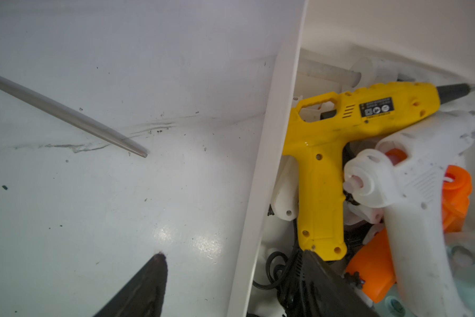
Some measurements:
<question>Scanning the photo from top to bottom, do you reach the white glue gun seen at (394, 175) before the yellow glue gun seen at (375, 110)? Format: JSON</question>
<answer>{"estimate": "no"}</answer>
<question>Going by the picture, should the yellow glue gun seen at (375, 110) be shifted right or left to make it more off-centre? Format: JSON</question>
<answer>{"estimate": "right"}</answer>
